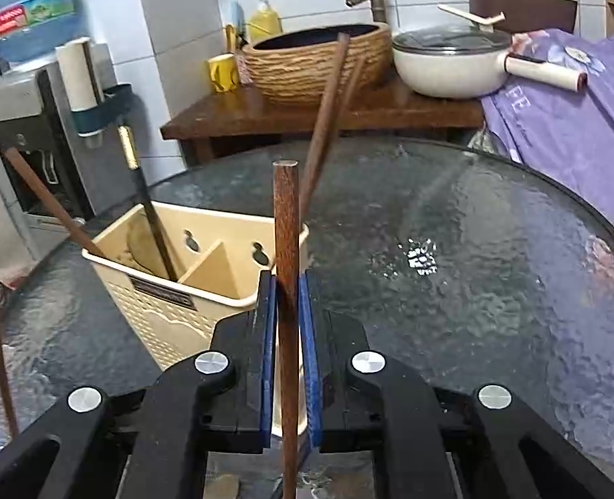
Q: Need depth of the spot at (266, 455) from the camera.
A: That's 11.1in.
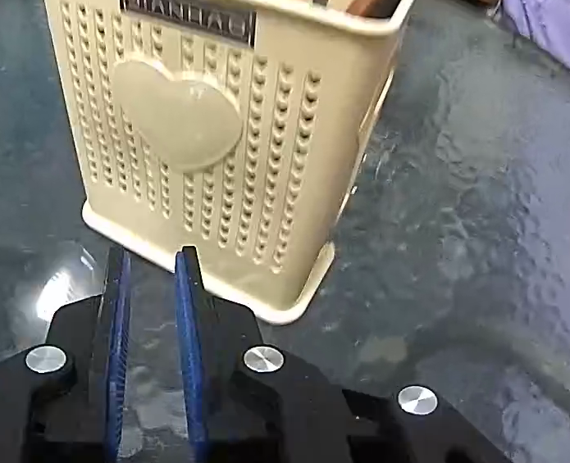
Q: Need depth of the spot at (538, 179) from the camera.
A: That's 14.2in.
